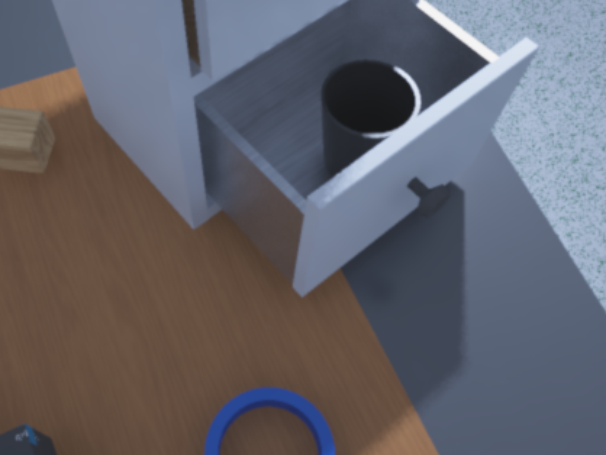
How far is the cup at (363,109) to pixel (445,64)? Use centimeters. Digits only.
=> 7.7
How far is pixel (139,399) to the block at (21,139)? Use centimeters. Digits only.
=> 25.3
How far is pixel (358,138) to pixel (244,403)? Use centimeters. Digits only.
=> 22.1
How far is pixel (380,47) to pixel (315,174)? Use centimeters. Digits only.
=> 12.8
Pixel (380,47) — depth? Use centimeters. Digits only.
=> 55.7
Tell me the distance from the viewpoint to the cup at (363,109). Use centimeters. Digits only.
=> 54.3
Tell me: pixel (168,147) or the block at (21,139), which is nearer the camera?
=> pixel (168,147)
